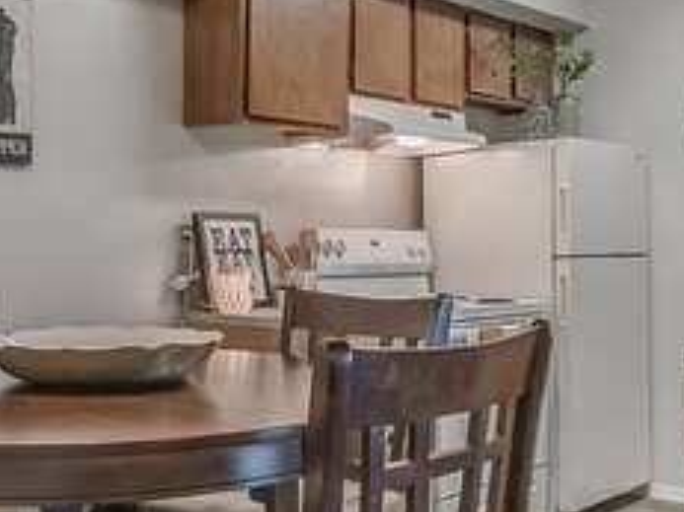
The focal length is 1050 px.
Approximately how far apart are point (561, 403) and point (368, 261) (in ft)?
2.92

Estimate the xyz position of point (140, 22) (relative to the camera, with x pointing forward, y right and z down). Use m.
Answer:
(3.35, -0.64, -0.74)

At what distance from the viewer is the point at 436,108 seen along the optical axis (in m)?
4.08

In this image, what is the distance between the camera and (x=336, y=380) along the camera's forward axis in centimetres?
120

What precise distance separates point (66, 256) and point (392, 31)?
1487mm

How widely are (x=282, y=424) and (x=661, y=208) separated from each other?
3363mm

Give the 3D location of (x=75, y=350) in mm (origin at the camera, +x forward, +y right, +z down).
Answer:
(1645, -418, 149)

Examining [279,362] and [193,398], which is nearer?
[193,398]

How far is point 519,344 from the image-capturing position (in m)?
1.42

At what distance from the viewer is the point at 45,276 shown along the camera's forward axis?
122 inches

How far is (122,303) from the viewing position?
330cm

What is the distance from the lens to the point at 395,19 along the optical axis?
3875 millimetres

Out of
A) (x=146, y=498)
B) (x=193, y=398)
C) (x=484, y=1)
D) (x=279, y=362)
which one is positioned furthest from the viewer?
(x=484, y=1)

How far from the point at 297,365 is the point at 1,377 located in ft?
1.90

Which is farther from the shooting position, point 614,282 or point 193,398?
point 614,282

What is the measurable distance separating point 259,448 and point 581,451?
283cm

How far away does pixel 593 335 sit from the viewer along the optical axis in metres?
4.05

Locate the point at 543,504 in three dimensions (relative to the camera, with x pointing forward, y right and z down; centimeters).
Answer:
(385, 74, 91)

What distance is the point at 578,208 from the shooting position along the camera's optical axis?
13.0 ft

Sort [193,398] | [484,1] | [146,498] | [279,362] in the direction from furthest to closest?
1. [484,1]
2. [279,362]
3. [193,398]
4. [146,498]

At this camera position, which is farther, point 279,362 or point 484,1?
point 484,1

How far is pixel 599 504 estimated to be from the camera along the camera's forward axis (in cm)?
410

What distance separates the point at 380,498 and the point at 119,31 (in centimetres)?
238
